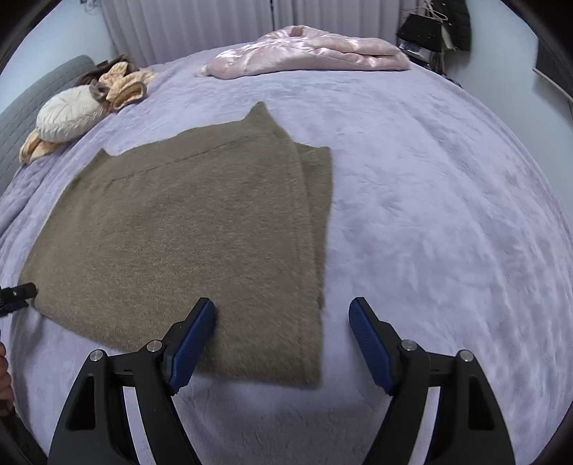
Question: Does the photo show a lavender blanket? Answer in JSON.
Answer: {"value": true}

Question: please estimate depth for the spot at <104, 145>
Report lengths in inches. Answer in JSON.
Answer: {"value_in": 13.4}

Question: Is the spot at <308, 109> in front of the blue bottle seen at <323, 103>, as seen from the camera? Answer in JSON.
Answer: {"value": null}

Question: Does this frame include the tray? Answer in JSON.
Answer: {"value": false}

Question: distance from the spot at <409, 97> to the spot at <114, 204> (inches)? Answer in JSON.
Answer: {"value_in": 20.3}

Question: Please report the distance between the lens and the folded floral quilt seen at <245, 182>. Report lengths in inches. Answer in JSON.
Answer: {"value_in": null}

